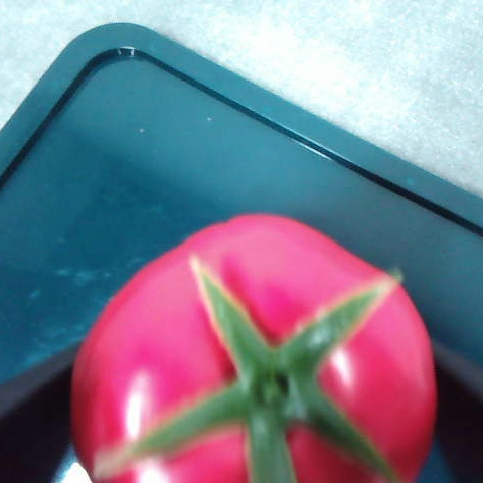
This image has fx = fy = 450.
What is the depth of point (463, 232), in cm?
15.2
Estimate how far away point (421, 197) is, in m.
0.15
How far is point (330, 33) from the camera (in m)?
0.18
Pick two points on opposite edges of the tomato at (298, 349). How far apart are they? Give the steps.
Real span ≈ 7.2 cm
Edge pixels: (81, 349), (430, 349)
Span in pixels = 430 − 81 = 349 px
